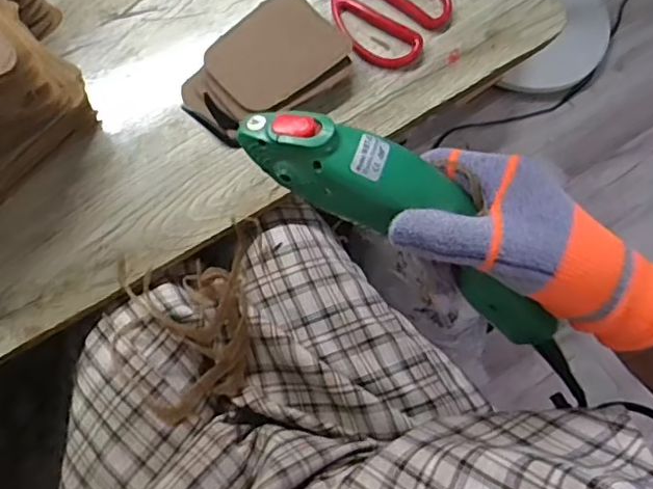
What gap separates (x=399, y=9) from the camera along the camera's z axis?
0.560 m

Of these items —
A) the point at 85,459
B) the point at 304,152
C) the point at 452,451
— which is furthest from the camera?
the point at 85,459

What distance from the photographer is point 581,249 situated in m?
0.318

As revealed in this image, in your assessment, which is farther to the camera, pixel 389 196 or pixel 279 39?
pixel 279 39

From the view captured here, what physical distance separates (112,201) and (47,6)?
195 millimetres

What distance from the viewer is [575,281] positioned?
0.313m

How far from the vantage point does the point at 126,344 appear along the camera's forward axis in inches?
17.36

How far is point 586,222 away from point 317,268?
22.6 centimetres

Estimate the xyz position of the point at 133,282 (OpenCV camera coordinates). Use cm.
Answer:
(-14.5, 2.9, 44.6)

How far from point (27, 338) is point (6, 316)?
0.025 m

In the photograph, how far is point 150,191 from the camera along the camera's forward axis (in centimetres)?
47.8

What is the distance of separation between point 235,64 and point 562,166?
0.844 metres

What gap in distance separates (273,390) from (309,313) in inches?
2.75

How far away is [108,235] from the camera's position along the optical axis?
0.458m

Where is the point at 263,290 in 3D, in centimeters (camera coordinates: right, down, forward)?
(-5.1, 3.7, 48.8)

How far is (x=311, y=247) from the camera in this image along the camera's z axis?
502mm

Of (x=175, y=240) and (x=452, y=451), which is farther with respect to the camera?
(x=175, y=240)

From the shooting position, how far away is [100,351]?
1.448ft

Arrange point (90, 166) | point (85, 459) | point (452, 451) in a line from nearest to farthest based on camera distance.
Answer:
point (452, 451) → point (85, 459) → point (90, 166)

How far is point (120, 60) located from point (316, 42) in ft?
0.568

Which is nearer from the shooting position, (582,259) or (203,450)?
(582,259)

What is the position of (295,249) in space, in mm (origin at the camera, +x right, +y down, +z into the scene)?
(-26, 4, 496)

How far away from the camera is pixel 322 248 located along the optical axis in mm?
507
